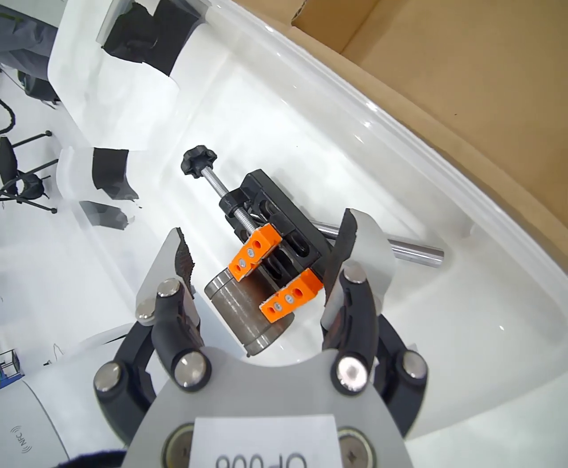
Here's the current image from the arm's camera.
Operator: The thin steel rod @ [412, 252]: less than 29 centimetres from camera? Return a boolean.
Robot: True
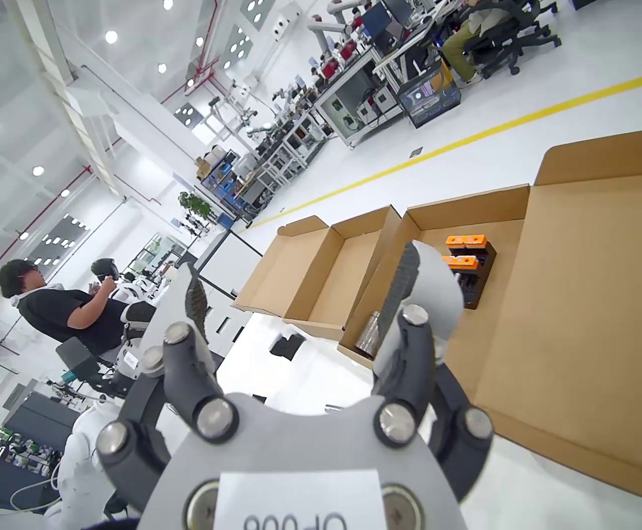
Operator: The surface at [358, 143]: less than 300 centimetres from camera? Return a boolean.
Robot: False
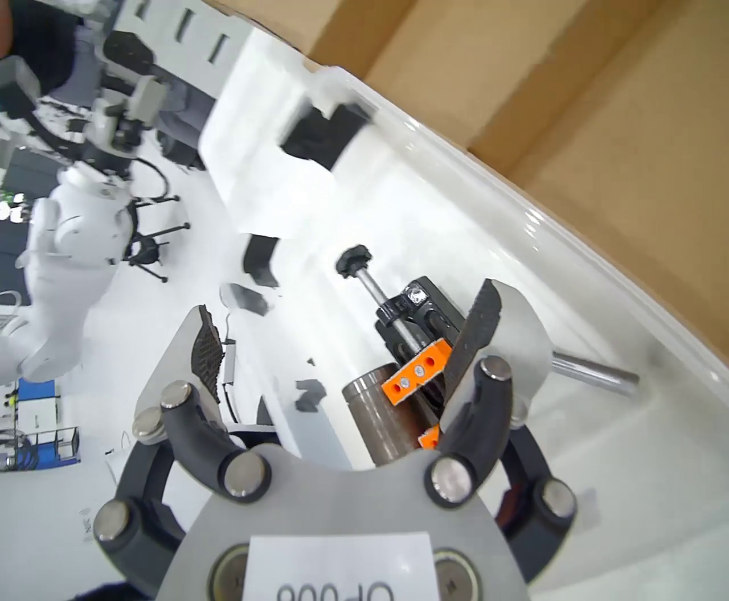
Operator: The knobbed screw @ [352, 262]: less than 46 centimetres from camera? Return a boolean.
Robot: True
